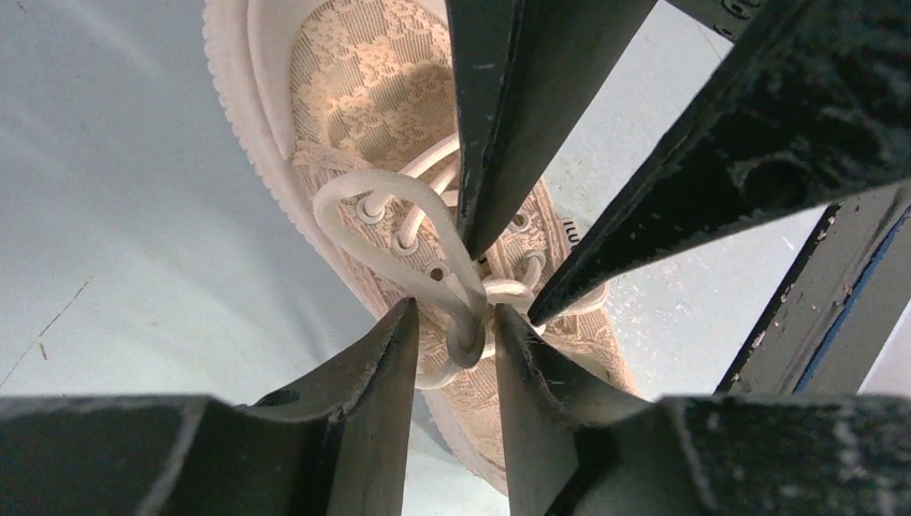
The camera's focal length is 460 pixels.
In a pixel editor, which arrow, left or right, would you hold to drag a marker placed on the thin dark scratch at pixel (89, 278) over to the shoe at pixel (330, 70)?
Right

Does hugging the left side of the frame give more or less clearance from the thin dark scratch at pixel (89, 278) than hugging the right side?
Less

